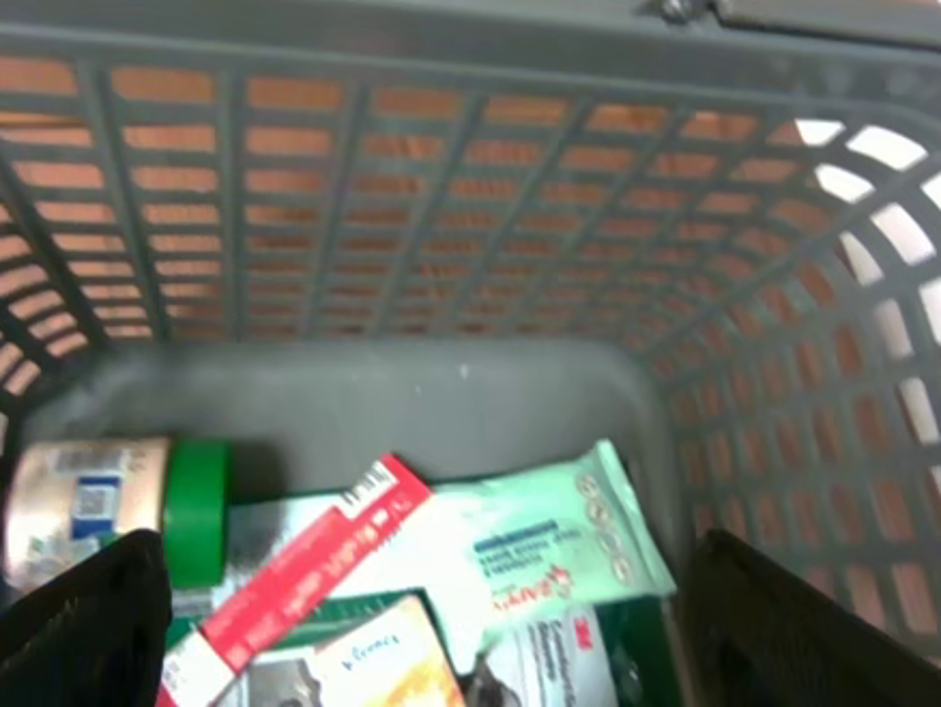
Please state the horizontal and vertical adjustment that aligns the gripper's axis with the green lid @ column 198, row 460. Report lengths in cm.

9.7 centimeters to the left, 11.4 centimeters down

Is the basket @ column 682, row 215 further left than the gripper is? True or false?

false

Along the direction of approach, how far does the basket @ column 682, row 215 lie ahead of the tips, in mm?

217 millimeters

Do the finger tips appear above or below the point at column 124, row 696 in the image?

above

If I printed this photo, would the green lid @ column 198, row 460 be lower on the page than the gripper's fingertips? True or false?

false

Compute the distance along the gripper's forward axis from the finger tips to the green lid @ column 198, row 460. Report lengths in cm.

17.2 centimeters

